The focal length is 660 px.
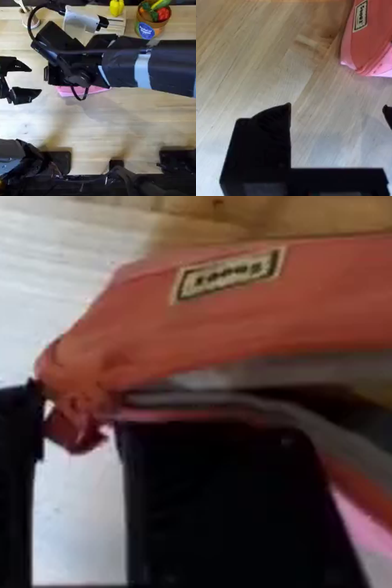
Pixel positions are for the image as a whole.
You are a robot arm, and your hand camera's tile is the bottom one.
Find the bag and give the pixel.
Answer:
[354,302]

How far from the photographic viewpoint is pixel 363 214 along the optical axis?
241mm

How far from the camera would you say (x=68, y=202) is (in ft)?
0.890

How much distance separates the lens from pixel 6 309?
291mm

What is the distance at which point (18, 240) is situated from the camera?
0.924ft

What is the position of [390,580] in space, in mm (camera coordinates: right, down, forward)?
(69, 68, 267)

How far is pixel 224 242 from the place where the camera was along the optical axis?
10.12 inches

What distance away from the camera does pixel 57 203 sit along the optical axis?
0.273 meters

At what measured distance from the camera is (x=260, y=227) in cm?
25.2

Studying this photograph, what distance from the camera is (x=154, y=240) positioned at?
264 mm
